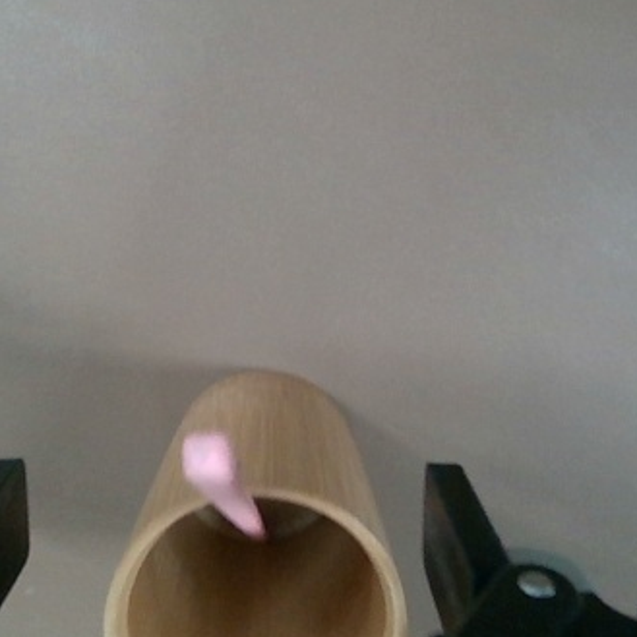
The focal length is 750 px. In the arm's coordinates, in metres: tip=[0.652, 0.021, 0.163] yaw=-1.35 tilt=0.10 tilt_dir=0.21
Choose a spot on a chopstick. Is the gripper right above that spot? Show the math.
Chopstick: at (221, 483)
Spot straight below the gripper: (253, 346)
Gap right in the picture: about -0.006 m
Gap up in the picture: about -0.016 m
Picture right, in the arm's axes = (cos(yaw), sin(yaw)) = (cos(-1.35), sin(-1.35)) = (0.219, -0.976)
Picture up, in the arm's axes = (-sin(yaw), cos(yaw)) = (0.976, 0.219)
Move = gap right * picture right + gap up * picture up = -0.006 * (0.219, -0.976) + (-0.016) * (0.976, 0.219) = (-0.017, 0.002) m
Target = tip + move = (0.652, 0.021) + (-0.017, 0.002) = (0.635, 0.023) m
Distance to move = sqrt((-0.017)^2 + 0.002^2) = 0.017 m
Lined up (within 0.02 m)? 0.017 < 0.02, so yes
